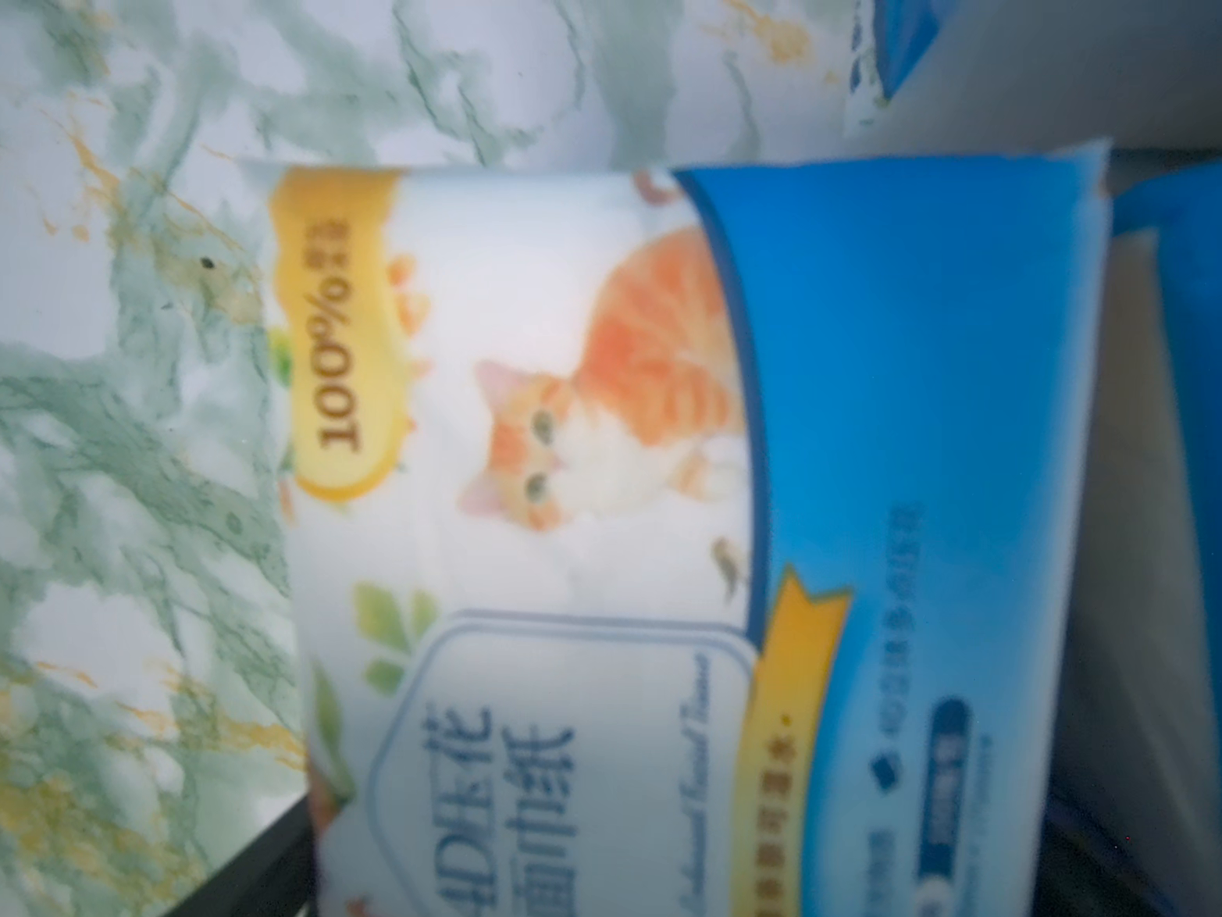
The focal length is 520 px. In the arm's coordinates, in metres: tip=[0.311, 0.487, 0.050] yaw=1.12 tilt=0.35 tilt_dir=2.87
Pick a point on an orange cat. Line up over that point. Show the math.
Orange cat: at (598, 437)
Spot straight below the gripper: (658, 659)
Offset right in the picture ≈ -0.003 m
Offset up in the picture ≈ 0.057 m
Picture right, in the arm's axes = (cos(yaw), sin(yaw)) = (cos(1.12), sin(1.12)) = (0.436, 0.900)
Picture up, in the arm's axes = (-sin(yaw), cos(yaw)) = (-0.900, 0.436)
Move = offset right × picture right + offset up × picture up = -0.003 × (0.436, 0.900) + 0.057 × (-0.900, 0.436) = (-0.053, 0.022) m
New position = tip + move = (0.311, 0.487) + (-0.053, 0.022) = (0.258, 0.509) m
Length of the move = √((-0.053)² + 0.022²) = 0.057 m
Lined up before the move (within 0.02 m)? 0.057 ≥ 0.02, so no
